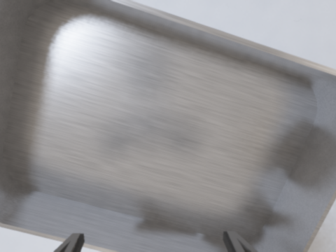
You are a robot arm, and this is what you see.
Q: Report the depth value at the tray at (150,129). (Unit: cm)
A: 18.7
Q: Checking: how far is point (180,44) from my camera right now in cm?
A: 17.4
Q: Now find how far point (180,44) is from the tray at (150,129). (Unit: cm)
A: 7.0
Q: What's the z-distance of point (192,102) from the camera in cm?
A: 18.5
